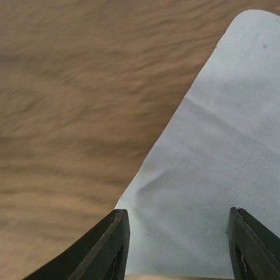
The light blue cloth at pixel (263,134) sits 2.1 inches from the gripper's fingertips.
